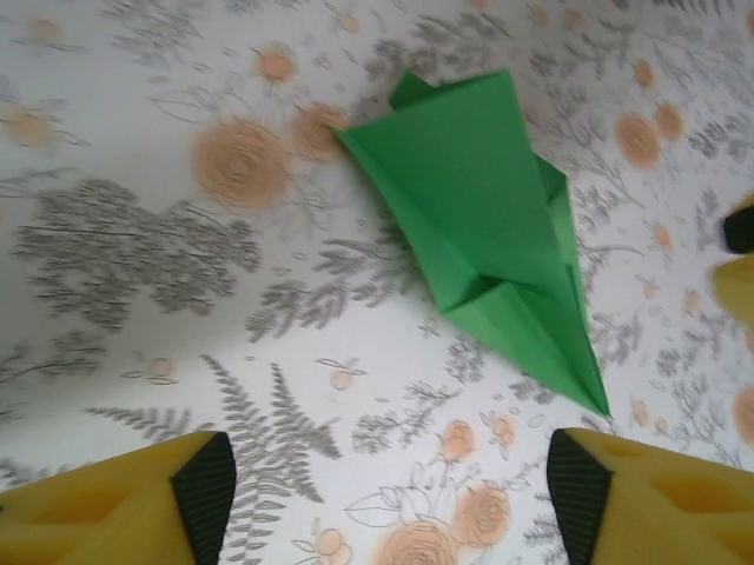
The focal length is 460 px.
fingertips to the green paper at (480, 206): 0.141 m
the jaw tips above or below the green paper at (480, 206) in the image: below
